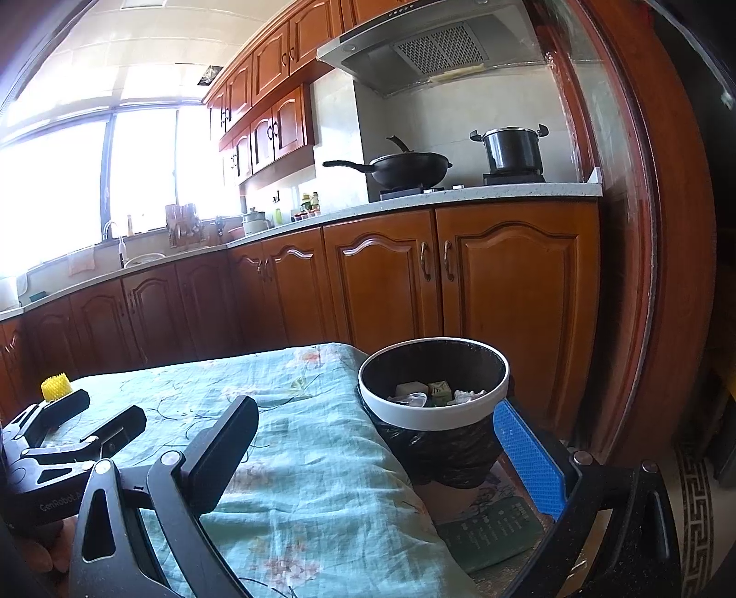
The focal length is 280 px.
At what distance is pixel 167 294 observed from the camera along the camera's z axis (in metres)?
1.21

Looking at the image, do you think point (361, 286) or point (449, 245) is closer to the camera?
point (449, 245)

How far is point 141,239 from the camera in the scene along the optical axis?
4.420 feet

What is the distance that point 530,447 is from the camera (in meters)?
0.08

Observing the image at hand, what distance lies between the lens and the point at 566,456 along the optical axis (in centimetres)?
6.5

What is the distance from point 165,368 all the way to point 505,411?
0.59 meters

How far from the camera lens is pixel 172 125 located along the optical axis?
4.793 ft

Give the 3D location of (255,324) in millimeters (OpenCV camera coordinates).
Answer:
(-648, 51, 1472)

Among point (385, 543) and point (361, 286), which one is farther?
point (361, 286)

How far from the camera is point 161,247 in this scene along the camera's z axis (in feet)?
4.77

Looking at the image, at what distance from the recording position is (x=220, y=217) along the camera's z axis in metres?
1.70

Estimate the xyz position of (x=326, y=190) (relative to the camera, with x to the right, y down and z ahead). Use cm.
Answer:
(-22.8, -61.3, 127.9)

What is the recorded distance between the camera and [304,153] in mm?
1355

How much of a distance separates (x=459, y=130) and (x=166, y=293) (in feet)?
5.61

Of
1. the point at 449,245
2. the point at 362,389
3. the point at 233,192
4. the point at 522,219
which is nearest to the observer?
the point at 362,389

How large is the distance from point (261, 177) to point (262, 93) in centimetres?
62.7

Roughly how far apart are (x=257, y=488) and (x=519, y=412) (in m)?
0.22
